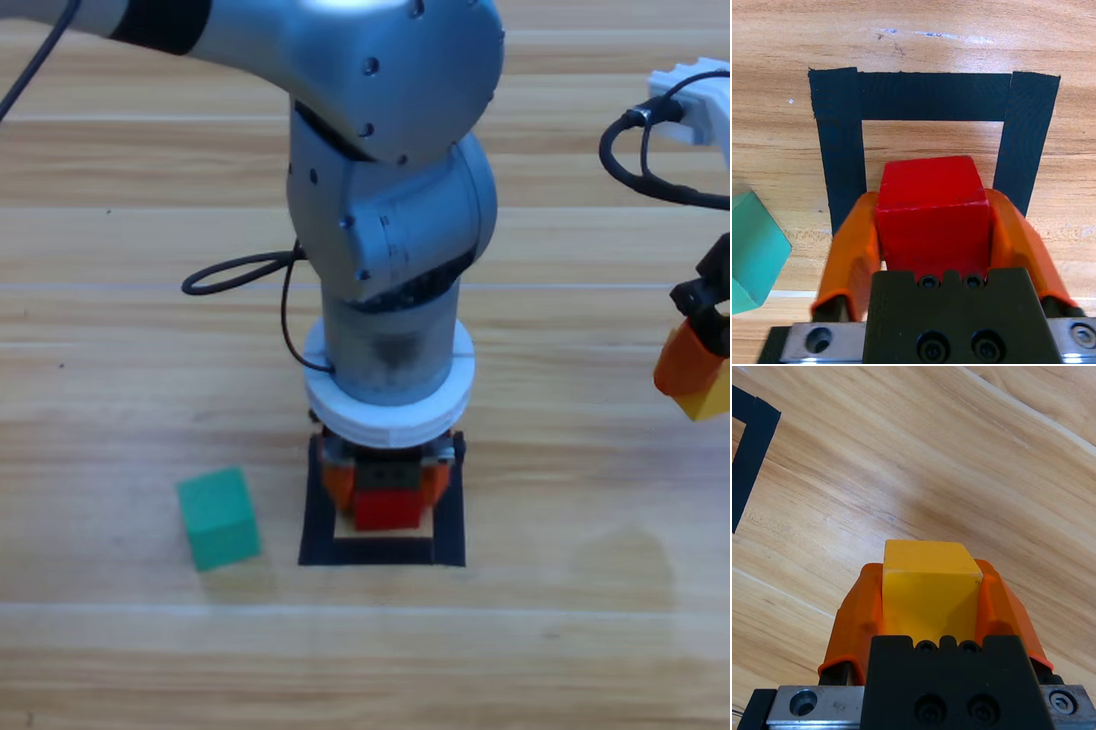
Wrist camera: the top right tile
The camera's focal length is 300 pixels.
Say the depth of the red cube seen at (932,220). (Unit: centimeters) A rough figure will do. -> about 11cm
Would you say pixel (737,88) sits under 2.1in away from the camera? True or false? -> false
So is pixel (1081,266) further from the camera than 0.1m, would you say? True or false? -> true
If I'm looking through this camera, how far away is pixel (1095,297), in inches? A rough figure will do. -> about 7in
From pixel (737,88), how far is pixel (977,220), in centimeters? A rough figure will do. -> about 11cm
